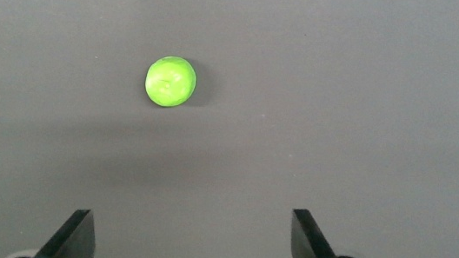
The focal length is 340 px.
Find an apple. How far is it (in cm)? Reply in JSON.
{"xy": [171, 81], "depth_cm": 49.2}
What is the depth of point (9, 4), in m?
0.54
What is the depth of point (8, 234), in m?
0.64
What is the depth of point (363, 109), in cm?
56.1
